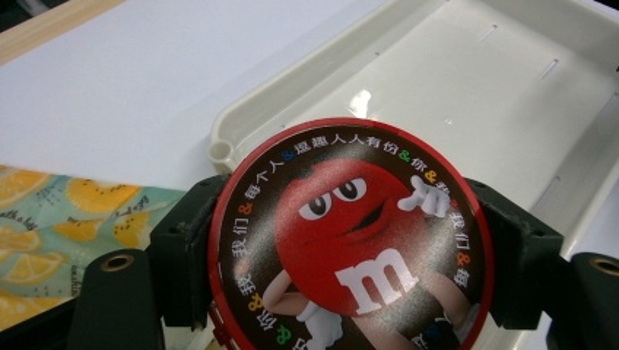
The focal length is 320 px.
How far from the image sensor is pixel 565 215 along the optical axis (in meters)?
0.218

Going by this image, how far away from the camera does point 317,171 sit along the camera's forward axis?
0.077 metres

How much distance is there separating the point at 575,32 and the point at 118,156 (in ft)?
1.318

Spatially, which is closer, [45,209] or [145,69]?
[45,209]

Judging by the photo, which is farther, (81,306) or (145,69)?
(145,69)

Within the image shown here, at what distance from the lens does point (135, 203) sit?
0.203 meters

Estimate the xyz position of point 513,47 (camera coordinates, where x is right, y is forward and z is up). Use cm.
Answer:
(19.1, 29.6, 12.1)

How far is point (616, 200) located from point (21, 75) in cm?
47.5

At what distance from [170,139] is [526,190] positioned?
267 mm

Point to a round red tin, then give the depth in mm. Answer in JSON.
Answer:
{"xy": [351, 235], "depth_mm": 72}

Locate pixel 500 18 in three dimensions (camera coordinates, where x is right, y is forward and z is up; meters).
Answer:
(0.190, 0.313, 0.157)

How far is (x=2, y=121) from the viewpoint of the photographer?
240 millimetres

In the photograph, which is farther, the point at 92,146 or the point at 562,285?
the point at 92,146

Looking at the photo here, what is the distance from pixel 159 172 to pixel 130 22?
0.168m

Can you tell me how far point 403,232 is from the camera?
0.240 ft

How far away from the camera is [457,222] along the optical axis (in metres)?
0.075

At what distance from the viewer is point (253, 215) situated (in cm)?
7.2

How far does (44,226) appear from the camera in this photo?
0.193 m
